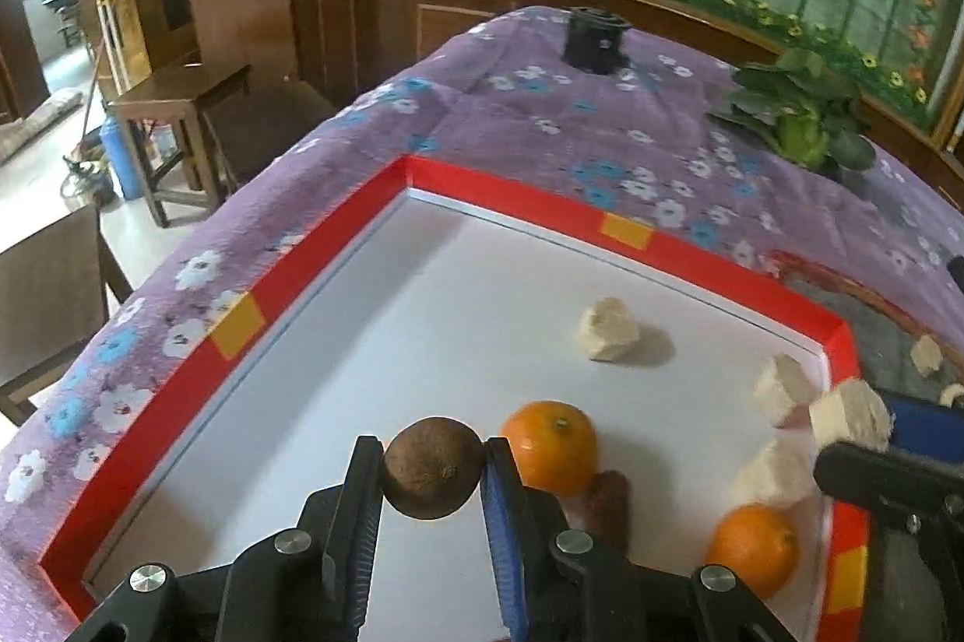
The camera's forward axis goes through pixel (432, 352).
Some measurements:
Using a camera-centered coordinate system with x right, y forward, z up, where is the leafy plant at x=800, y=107, in metres?
0.336, 0.299, 0.211
